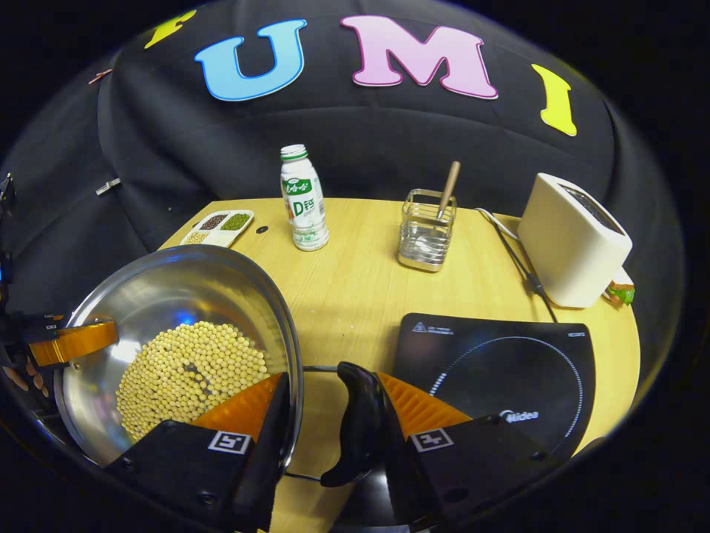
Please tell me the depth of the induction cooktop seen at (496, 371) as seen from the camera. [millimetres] about 178 mm
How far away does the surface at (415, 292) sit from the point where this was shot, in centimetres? about 33.8 cm
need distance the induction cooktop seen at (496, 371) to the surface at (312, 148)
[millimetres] about 673 mm
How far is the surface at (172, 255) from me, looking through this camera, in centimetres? about 17.3 cm
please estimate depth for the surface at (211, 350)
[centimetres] about 17.5 cm
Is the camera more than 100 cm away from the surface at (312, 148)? no
